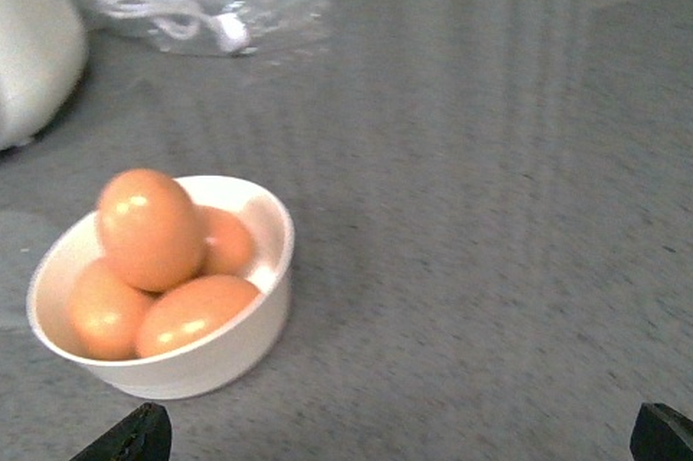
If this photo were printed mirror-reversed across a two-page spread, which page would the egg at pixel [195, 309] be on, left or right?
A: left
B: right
B
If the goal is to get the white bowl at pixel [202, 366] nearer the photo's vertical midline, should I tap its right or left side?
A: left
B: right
A
